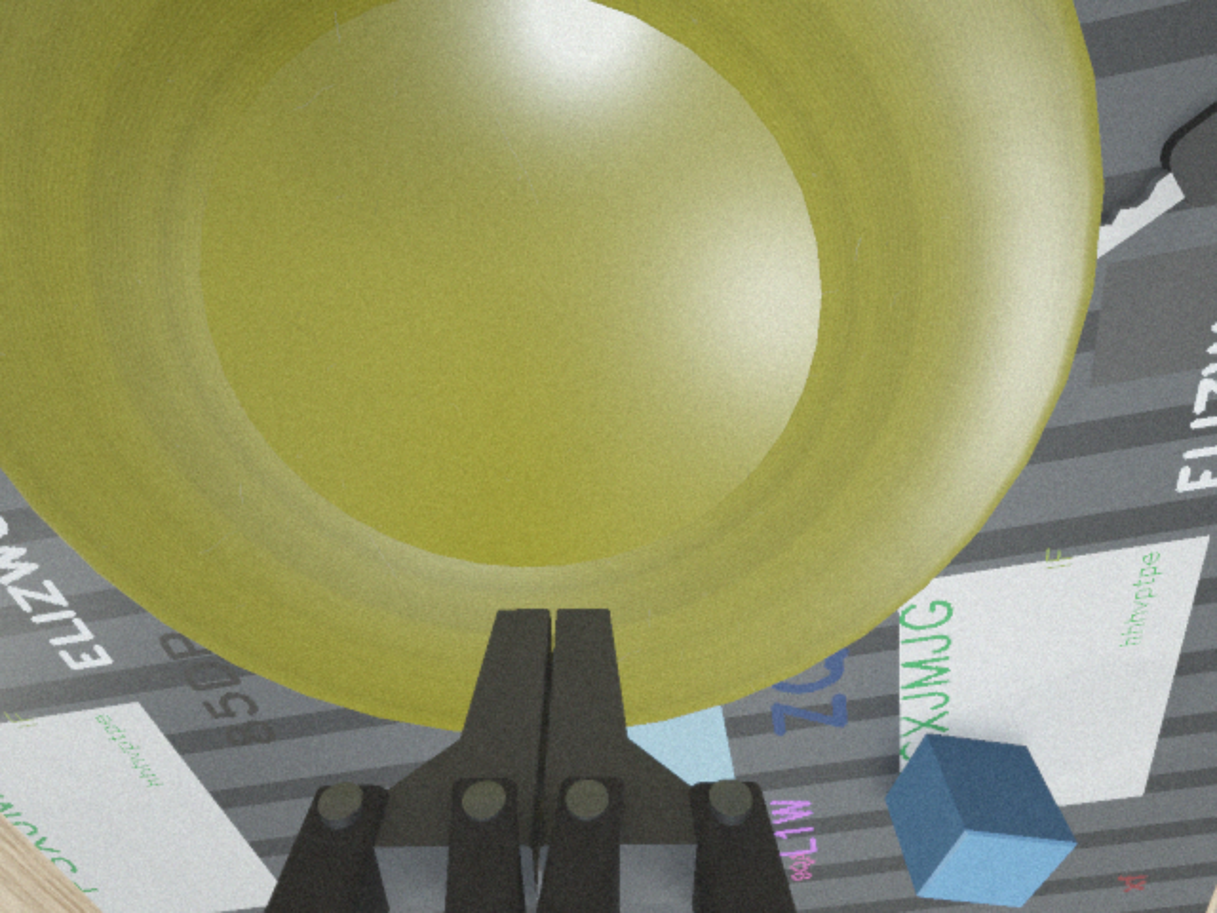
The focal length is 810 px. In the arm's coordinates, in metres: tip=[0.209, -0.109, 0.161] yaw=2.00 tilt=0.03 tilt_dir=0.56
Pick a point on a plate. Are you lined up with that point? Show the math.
Plate: at (535, 318)
Where the gripper would land: (571, 359)
Gap right in the picture ~ -0.008 m
Gap up in the picture ~ 0.010 m
Picture right, in the arm's axes = (cos(yaw), sin(yaw)) = (cos(2.00), sin(2.00)) = (-0.416, 0.909)
Picture up, in the arm's axes = (-sin(yaw), cos(yaw)) = (-0.909, -0.416)
Move = gap right * picture right + gap up * picture up = -0.008 * (-0.416, 0.909) + 0.010 * (-0.909, -0.416) = (-0.006, -0.011) m
Target = tip + move = (0.209, -0.109) + (-0.006, -0.011) = (0.203, -0.120) m
Distance to move = sqrt((-0.006)**2 + (-0.011)**2) = 0.013 m
Lined up (within 0.02 m)? 0.013 < 0.02, so yes
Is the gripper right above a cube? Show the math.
Cube: at (976, 820)
Where the gripper would land: (571, 359)
Gap right in the picture ~ 0.120 m
Gap up in the picture ~ -0.145 m
Picture right, in the arm's axes = (cos(yaw), sin(yaw)) = (cos(2.00), sin(2.00)) = (-0.416, 0.909)
Picture up, in the arm's axes = (-sin(yaw), cos(yaw)) = (-0.909, -0.416)
Move = gap right * picture right + gap up * picture up = 0.120 * (-0.416, 0.909) + (-0.145) * (-0.909, -0.416) = (0.082, 0.169) m
Target = tip + move = (0.209, -0.109) + (0.082, 0.169) = (0.291, 0.060) m
Distance to move = sqrt(0.082**2 + 0.169**2) = 0.188 m
Lined up (within 0.02 m)? 0.188 >= 0.02, so no
